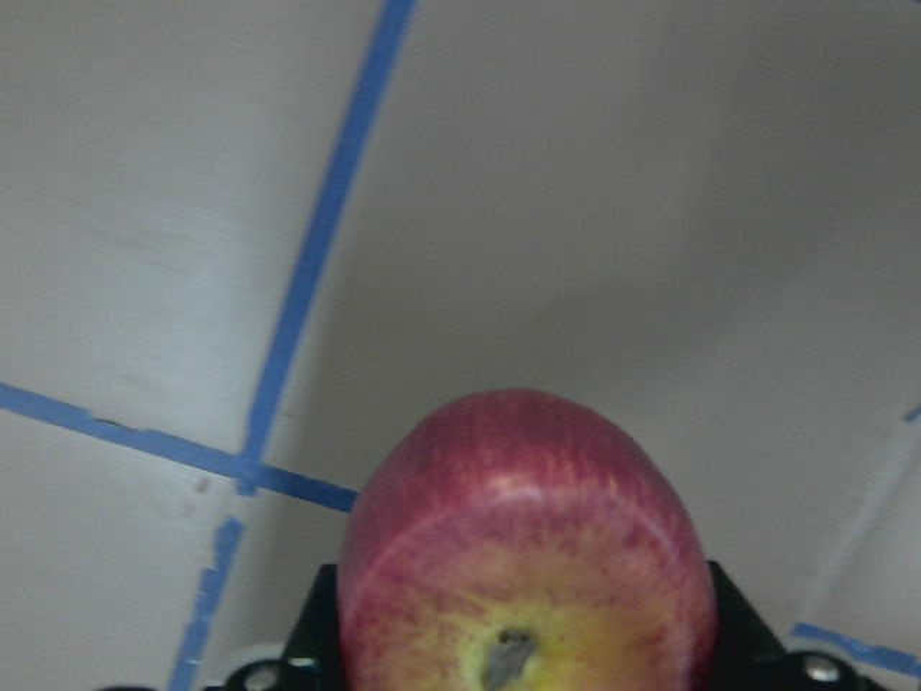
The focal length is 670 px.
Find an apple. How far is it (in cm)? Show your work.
Position in the image: (525, 547)
Edges: (346, 540), (698, 540)
Size in the image = 698 - 346 = 352 px
True size: about 7.7 cm
Distance = focal length * true size / size in the image = 670 * 7.7 / 352 = 14.7 cm
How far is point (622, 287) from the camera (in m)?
0.244
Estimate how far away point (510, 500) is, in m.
0.135
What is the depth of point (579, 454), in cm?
14.0
